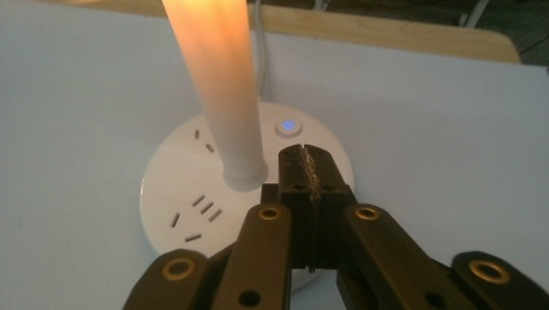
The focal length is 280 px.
depth from camera for the small button at column 289, row 127
A rough figure will do. Use a full sentence.
The depth of the small button at column 289, row 127 is 17 centimeters.

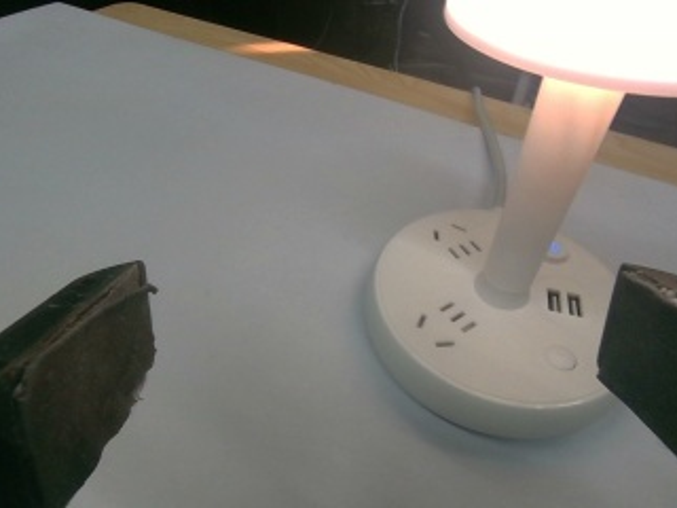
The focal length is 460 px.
depth from camera for the spot at pixel column 625, row 22
A rough figure will do. Use a full sentence.
The depth of the spot at pixel column 625, row 22 is 11 centimeters.

